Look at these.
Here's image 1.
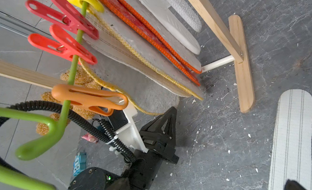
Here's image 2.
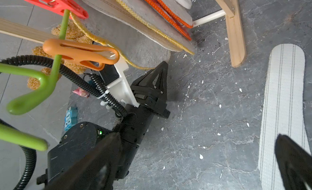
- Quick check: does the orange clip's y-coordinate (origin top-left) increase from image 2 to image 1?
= yes
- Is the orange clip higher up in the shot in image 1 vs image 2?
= no
